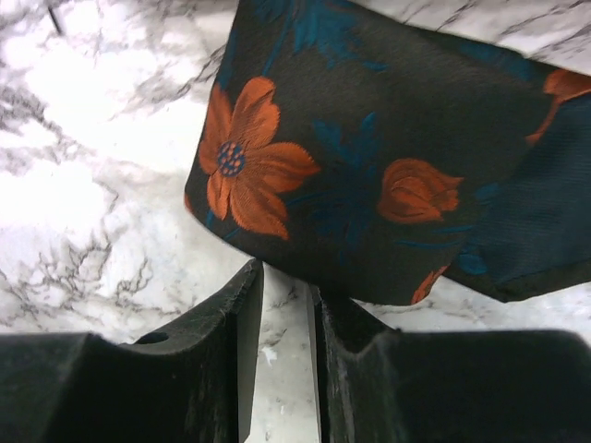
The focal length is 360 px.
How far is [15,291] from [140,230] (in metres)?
0.11

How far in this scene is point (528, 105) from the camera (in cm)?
7.5

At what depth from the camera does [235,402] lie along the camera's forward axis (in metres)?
0.09

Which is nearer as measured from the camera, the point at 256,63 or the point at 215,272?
the point at 256,63

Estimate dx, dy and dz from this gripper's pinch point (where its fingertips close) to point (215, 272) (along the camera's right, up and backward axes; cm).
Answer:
(-3.3, -0.3, -1.9)

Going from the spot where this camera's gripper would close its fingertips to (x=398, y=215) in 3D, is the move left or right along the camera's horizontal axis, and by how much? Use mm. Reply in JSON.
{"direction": "right", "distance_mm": 28}

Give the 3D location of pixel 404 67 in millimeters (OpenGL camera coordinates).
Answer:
(22, 32, -73)

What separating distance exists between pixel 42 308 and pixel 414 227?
0.23 metres

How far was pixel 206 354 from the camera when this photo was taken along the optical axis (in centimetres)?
6.6

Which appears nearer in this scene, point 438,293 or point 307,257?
point 307,257

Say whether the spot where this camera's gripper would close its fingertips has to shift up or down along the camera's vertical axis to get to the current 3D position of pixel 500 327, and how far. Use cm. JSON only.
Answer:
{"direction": "down", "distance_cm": 1.9}

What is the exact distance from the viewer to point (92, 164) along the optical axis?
18.2 cm

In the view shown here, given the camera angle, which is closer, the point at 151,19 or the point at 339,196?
the point at 339,196

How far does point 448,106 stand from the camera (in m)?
0.07

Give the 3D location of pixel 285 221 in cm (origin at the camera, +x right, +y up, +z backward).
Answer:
(-0.3, 0.1, -8.6)

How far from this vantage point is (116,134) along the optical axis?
0.17 m

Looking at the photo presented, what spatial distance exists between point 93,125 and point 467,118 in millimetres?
174

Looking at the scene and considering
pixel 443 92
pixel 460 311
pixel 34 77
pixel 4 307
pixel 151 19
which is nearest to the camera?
pixel 443 92

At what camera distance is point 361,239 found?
8.3 centimetres

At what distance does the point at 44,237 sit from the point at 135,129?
0.09 metres

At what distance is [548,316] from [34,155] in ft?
0.82

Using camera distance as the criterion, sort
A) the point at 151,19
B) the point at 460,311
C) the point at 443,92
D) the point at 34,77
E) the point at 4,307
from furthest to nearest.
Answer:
the point at 4,307 → the point at 34,77 → the point at 151,19 → the point at 460,311 → the point at 443,92

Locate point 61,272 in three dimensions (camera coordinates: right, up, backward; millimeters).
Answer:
(-134, -27, -202)

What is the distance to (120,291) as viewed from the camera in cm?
19.0

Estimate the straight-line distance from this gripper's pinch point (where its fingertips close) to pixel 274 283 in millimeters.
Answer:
13

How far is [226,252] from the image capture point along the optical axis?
165mm
